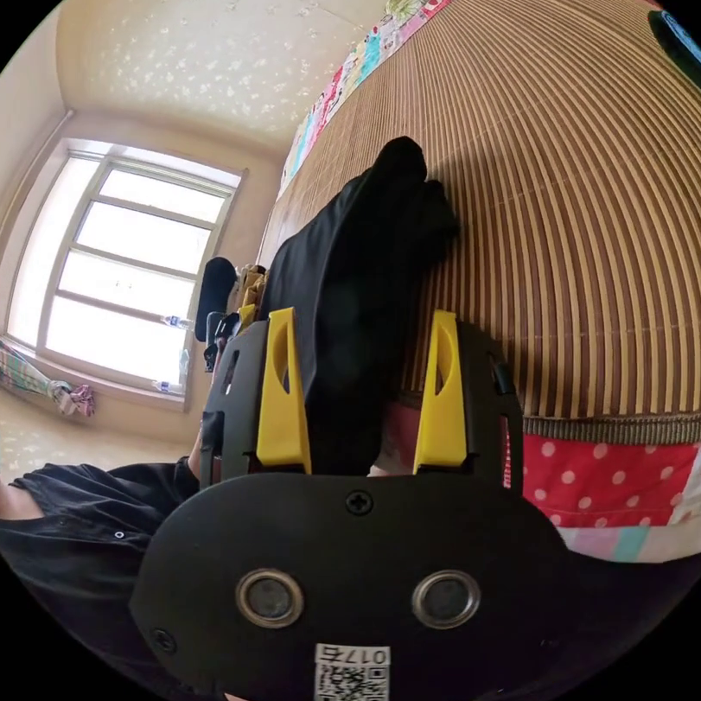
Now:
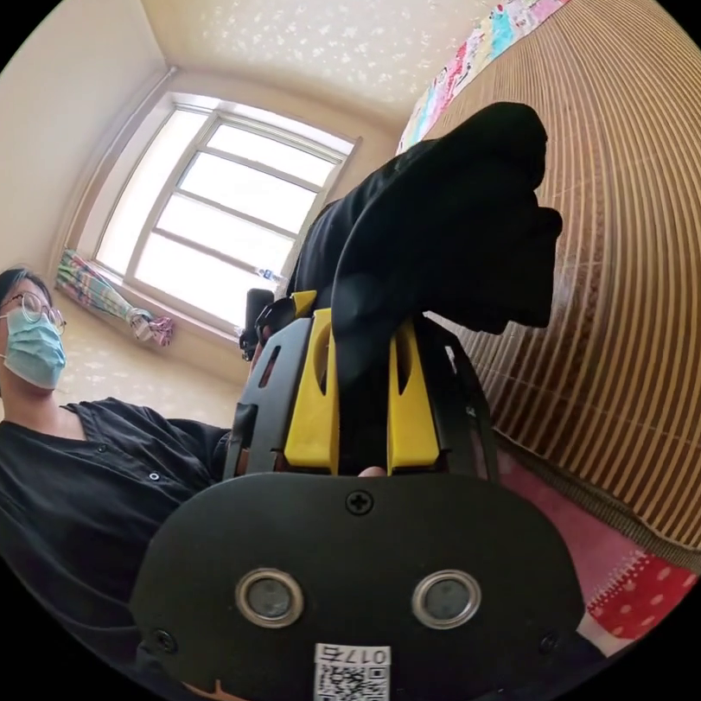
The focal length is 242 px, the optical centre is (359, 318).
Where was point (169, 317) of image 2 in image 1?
[88, 384]
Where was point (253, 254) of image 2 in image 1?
[158, 303]
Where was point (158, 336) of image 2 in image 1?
[82, 407]
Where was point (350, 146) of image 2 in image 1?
[238, 179]
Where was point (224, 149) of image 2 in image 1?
[117, 196]
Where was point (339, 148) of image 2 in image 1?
[227, 182]
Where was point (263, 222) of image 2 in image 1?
[162, 268]
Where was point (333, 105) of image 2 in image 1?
[219, 140]
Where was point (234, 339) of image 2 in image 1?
[156, 394]
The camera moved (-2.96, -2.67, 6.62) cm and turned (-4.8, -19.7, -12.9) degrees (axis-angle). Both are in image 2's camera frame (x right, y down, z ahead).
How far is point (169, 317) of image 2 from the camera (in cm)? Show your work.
Match in image 1: (88, 384)
Lens distortion: too large to triangulate
Depth by eye ~ 147.8 cm
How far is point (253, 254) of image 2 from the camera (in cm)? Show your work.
Match in image 1: (158, 303)
Lens distortion: too large to triangulate
Depth by eye ~ 169.5 cm
